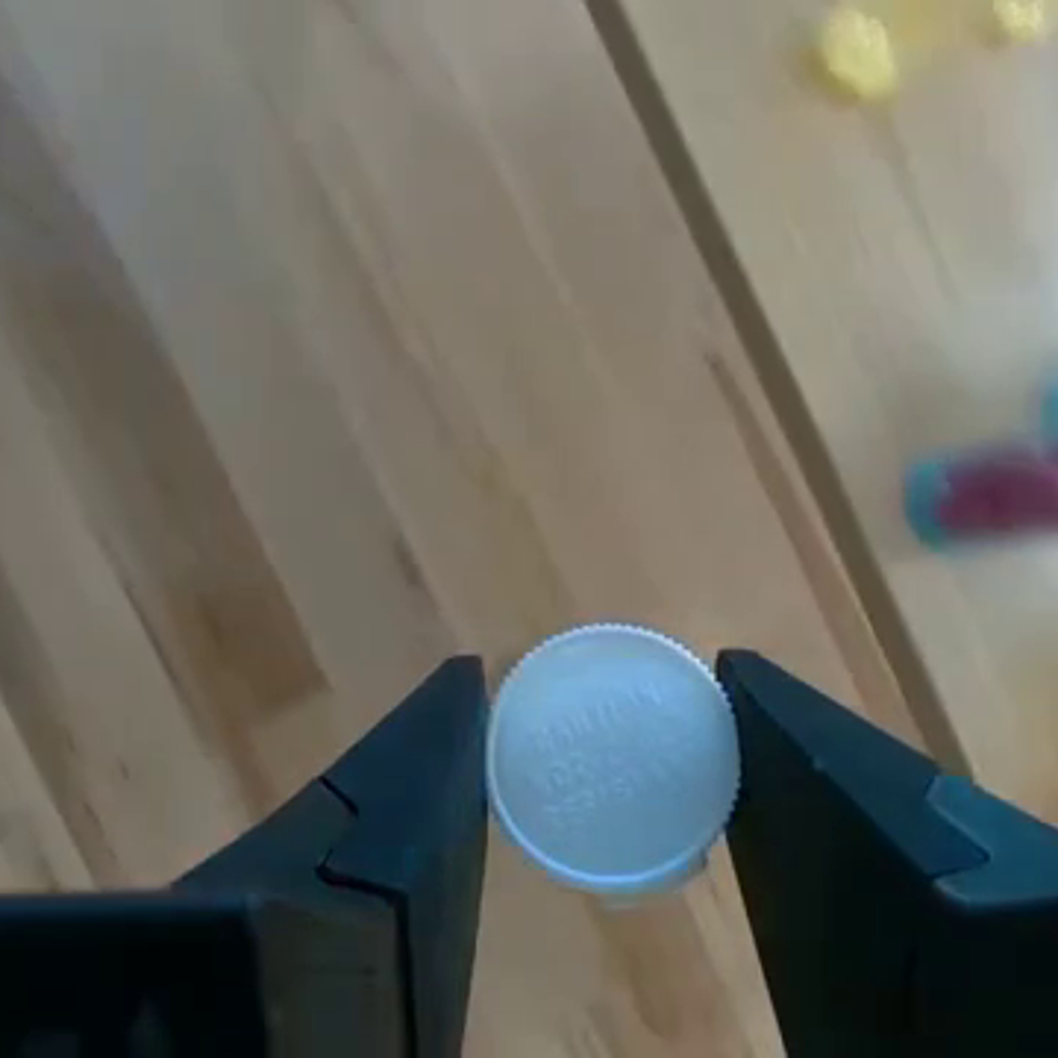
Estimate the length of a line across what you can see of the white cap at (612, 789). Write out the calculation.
Physical size ≈ 2.7 cm
Opposite edges: (612, 624), (612, 897)
Apparent size = 897 − 624 = 273 px
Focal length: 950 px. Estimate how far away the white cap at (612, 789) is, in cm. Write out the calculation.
Depth = focal length × physical size / apparent size = 950 × 2.7 / 273 = 9.4 cm
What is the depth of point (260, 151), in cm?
32.1
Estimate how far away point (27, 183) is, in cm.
29.7
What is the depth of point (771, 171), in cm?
20.7
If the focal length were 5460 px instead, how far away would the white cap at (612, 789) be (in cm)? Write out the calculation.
Depth = focal length × physical size / apparent size = 5460 × 2.7 / 273 = 54.0 cm
